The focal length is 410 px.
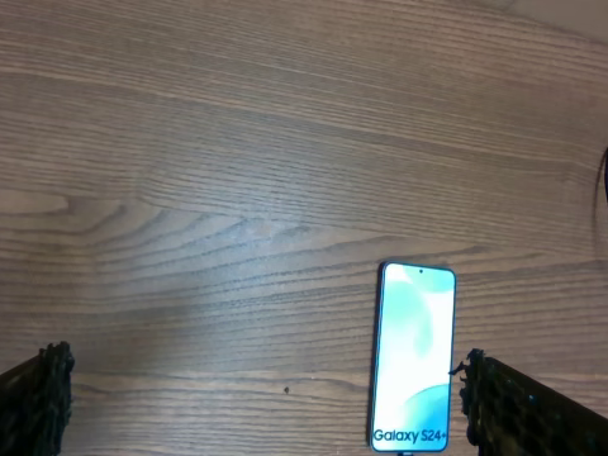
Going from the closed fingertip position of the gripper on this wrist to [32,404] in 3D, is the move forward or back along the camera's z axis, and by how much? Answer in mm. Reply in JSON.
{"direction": "back", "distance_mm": 18}

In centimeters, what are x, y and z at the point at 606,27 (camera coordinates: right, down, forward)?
(34.7, -23.2, 50.0)

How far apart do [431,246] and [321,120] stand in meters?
0.153

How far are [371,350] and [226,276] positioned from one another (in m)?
0.141

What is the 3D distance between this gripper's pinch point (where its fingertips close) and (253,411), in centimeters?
24.8

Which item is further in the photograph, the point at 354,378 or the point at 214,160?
the point at 354,378

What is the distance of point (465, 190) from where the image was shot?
16.22 inches

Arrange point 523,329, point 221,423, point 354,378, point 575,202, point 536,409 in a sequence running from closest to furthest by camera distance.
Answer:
point 536,409, point 221,423, point 354,378, point 523,329, point 575,202

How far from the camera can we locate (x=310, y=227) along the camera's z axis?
35.0 cm

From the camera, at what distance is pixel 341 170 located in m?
0.365

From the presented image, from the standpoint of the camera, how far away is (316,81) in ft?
1.201

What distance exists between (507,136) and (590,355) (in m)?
0.243

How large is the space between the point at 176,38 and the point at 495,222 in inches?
13.42

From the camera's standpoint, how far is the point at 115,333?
286 millimetres

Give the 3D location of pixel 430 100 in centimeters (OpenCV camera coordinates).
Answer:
(12.1, -12.3, 40.8)

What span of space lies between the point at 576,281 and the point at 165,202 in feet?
1.390

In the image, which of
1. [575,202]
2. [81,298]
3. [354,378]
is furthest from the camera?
[575,202]

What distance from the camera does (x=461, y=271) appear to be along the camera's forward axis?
0.400 m

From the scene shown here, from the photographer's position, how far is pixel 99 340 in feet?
0.922

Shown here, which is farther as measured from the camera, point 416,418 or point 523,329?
point 523,329

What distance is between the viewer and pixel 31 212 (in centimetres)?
27.4

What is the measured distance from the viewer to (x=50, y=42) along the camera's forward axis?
290 mm

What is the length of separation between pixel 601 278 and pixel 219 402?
0.421m

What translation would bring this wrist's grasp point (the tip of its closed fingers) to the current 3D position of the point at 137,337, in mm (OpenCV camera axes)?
(-113, 46, 196)

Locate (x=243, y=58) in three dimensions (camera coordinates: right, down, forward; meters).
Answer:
(-0.051, -0.143, 0.344)

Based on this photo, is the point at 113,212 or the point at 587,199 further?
the point at 587,199

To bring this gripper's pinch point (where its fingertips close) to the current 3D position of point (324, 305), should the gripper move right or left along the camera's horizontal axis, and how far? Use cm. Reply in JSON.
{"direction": "right", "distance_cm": 2.5}
